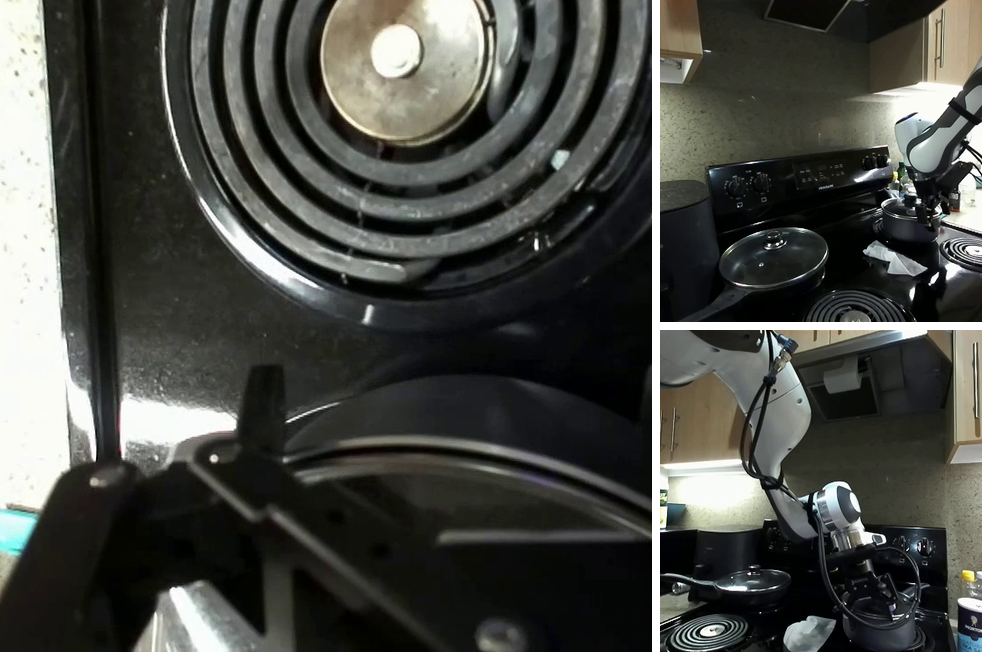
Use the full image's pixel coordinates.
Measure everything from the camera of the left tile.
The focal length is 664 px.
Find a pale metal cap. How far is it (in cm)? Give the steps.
Location: (403, 90)
Edges: (320, 73), (487, 73)
Span in the image = 487 - 320 = 167 px
True span ~ 5.3 cm
Distance = focal length * true span / span in the image = 664 * 5.3 / 167 = 21.1 cm
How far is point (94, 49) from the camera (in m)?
0.252
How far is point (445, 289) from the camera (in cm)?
23.3
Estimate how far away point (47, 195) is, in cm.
33.8
